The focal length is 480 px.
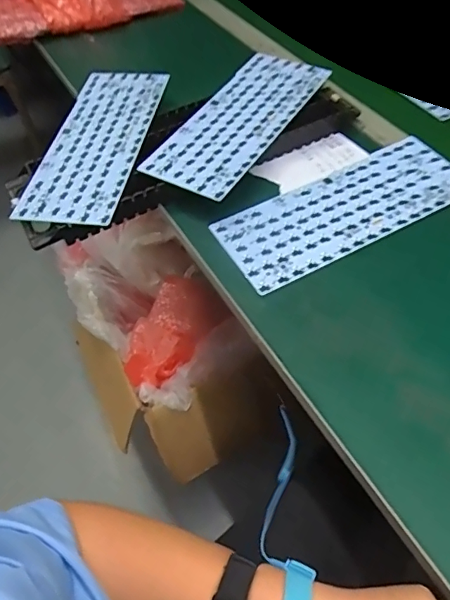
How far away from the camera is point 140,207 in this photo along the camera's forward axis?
22.65 inches

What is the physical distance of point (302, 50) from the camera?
1.037 meters

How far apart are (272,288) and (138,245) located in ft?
1.652

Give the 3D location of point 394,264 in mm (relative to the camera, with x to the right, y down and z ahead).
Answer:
(186, -39, 523)

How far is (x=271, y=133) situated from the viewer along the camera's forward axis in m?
0.616

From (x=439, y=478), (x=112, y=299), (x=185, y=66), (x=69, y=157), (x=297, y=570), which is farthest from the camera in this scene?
(x=112, y=299)

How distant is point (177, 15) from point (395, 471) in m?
0.909

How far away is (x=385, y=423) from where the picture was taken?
42.8 cm

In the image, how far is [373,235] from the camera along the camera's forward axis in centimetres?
54.4

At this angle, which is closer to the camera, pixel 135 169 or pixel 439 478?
pixel 439 478

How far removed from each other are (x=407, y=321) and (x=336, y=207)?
17.0 centimetres

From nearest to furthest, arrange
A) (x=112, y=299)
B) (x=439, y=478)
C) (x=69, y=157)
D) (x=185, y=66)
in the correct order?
(x=439, y=478) → (x=69, y=157) → (x=185, y=66) → (x=112, y=299)

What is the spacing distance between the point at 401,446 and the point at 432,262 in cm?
21.3

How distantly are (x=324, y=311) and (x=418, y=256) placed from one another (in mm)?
131

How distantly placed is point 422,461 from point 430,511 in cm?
4.0

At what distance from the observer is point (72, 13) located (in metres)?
0.881

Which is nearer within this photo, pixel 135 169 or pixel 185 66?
pixel 135 169

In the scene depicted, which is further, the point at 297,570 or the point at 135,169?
the point at 135,169

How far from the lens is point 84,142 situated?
623mm

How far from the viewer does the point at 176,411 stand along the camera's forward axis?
84.0cm

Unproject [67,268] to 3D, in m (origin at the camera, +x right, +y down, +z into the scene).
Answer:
(-0.342, -0.069, 1.028)

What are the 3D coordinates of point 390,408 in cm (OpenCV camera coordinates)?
(15.1, 9.9, 43.5)

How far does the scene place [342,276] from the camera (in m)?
0.516
